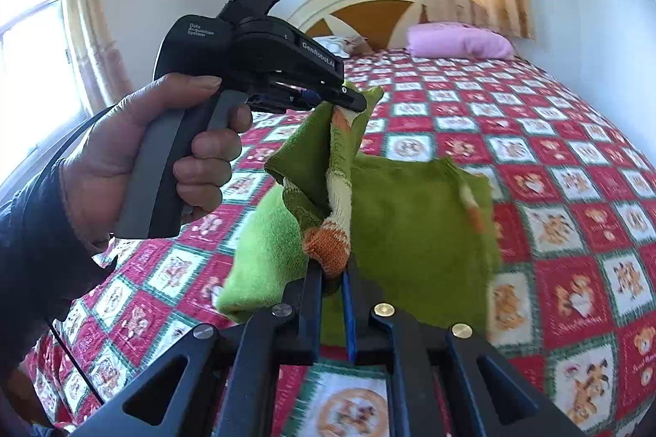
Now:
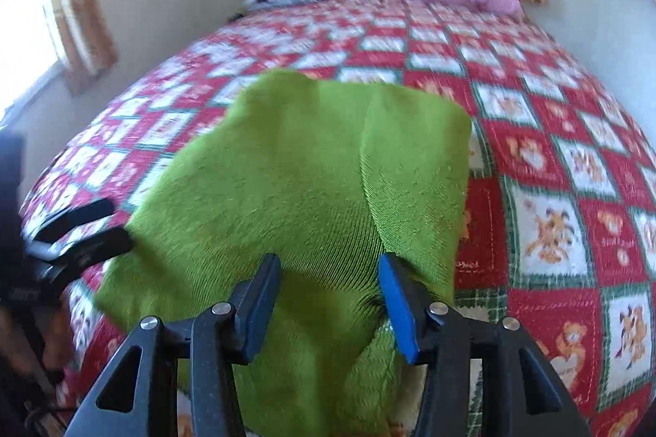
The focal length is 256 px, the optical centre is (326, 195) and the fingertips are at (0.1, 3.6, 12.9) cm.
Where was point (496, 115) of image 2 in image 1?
[505, 160]
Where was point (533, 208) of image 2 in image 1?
[539, 216]
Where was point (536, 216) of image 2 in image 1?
[541, 221]
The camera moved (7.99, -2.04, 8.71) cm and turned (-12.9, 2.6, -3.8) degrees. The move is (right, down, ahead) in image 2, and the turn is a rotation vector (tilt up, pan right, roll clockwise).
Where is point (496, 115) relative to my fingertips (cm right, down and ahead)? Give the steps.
In image 1: (505, 160)
Lens distortion: too large to triangulate
Depth ≈ 23.1 cm
Right of the camera ≈ 19.1 cm
Down from the camera ≈ -9.0 cm
Offset = (right, down, depth) - fingertips = (19.1, -9.0, 23.1) - (0.1, 3.6, 12.9) = (19.0, -12.6, 10.2) cm
If I closed now, would that point be between the fingertips? no
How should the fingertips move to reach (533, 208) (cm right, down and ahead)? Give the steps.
In image 1: (539, 216)
Lens distortion: too large to triangulate
Depth ≈ 15.1 cm
Right of the camera ≈ 16.2 cm
Down from the camera ≈ 1.0 cm
Offset = (right, down, depth) - fingertips = (16.2, 1.0, 15.1) - (0.1, 3.6, 12.9) = (16.1, -2.6, 2.2) cm
If I closed now, would that point be between the fingertips? no
